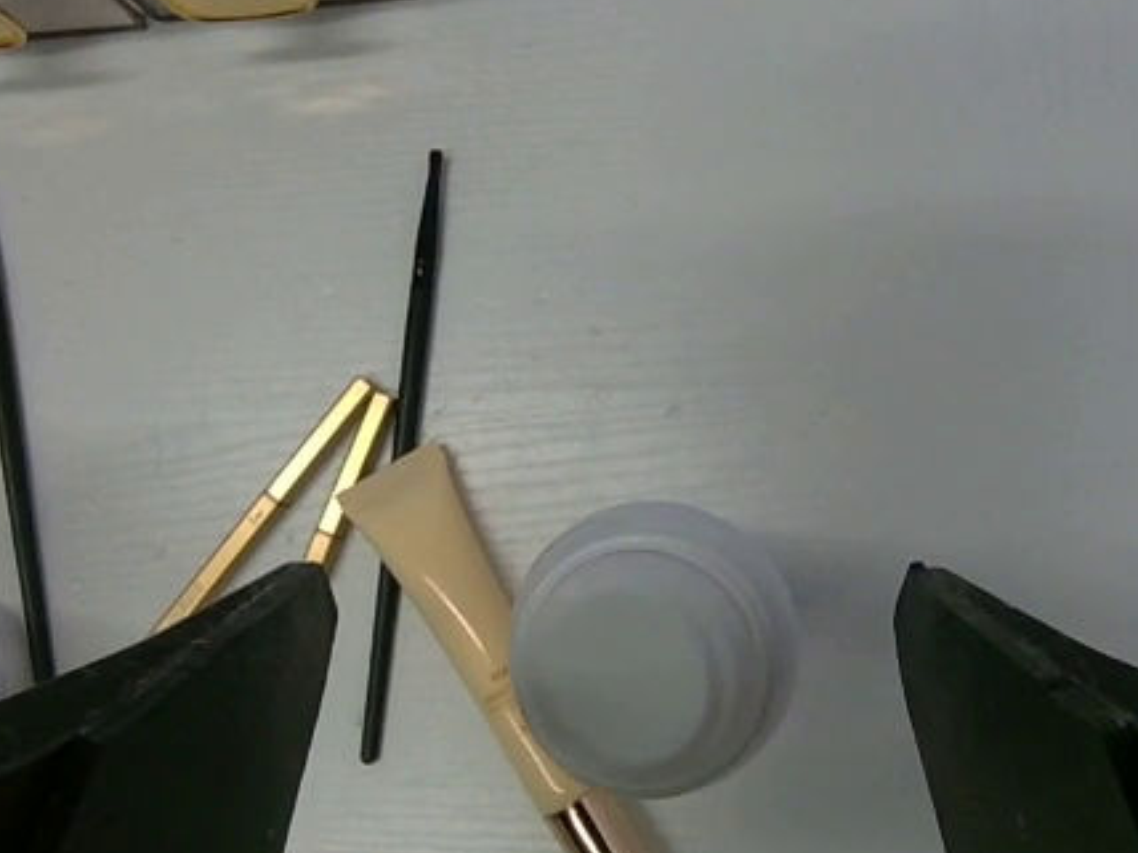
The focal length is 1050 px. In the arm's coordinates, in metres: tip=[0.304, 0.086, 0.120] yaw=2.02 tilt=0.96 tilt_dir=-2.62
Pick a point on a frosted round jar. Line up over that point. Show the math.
Frosted round jar: at (652, 647)
Spot straight below the gripper: (607, 588)
Error right in the image ≈ 0.009 m
Error up in the image ≈ -0.005 m
Image right, in the arm's axes = (cos(yaw), sin(yaw)) = (cos(2.02), sin(2.02)) = (-0.434, 0.901)
Image up, in the arm's axes = (-sin(yaw), cos(yaw)) = (-0.901, -0.434)
Move = error right * image right + error up * image up = 0.009 * (-0.434, 0.901) + (-0.005) * (-0.901, -0.434) = (0.001, 0.010) m
Goal = tip + move = (0.304, 0.086) + (0.001, 0.010) = (0.305, 0.096) m
Length of the move = sqrt(0.001^2 + 0.010^2) = 0.010 m
Lined up to begin with (within 0.02 m)? 0.010 < 0.02, so yes
